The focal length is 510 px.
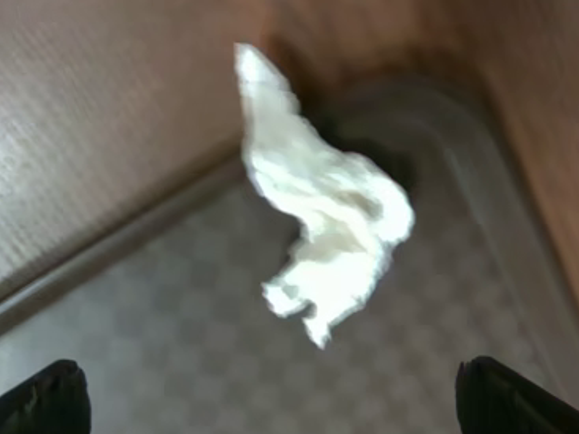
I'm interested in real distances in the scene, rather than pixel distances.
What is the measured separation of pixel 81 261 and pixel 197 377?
6.9cm

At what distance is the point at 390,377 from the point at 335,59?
5.56 inches

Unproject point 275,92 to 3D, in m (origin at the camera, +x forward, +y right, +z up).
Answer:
(0.165, -0.005, 0.040)

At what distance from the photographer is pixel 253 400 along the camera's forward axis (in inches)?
8.78

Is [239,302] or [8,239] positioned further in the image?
[239,302]

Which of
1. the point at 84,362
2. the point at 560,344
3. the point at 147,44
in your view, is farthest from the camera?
the point at 560,344

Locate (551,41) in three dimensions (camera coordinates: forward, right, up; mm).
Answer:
(210, 106, 71)

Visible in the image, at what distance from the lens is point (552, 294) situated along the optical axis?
240 mm

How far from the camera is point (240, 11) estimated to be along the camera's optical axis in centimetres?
18.3

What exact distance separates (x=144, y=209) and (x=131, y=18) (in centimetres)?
6.9

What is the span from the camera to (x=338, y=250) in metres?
0.186

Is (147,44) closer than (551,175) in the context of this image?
Yes

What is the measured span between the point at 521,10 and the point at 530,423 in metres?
0.182

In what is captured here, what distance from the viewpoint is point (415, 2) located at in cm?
19.4

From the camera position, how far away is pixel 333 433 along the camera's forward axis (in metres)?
0.237

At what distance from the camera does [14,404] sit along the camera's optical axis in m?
0.075

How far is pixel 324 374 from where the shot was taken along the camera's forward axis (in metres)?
0.227

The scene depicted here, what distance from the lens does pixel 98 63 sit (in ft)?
0.579

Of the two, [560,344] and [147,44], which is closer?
[147,44]

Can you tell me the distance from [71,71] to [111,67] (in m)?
0.014

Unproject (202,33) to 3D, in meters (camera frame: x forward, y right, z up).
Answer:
(0.182, -0.031, 0.066)

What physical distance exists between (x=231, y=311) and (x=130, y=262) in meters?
0.045

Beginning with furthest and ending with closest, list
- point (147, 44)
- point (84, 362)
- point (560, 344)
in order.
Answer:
point (560, 344), point (84, 362), point (147, 44)
